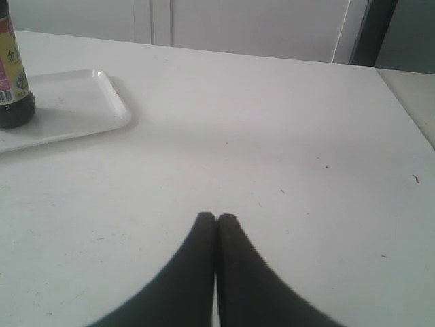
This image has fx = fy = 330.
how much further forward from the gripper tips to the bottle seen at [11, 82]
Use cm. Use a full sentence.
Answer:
Moving straight along its axis, the tool tip reaches the level of the bottle seen at [11, 82] after 29.6 centimeters.
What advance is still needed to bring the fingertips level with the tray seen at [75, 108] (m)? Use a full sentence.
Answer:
Depth-wise, along the approach, the tray seen at [75, 108] lies in front of the fingers by 0.365 meters.
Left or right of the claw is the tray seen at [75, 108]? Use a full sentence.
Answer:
The lateral correction needed for the tray seen at [75, 108] is to the left.
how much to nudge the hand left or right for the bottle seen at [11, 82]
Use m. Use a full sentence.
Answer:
For the fingers to line up with the bottle seen at [11, 82], the hand should shift 0.233 meters to the left.
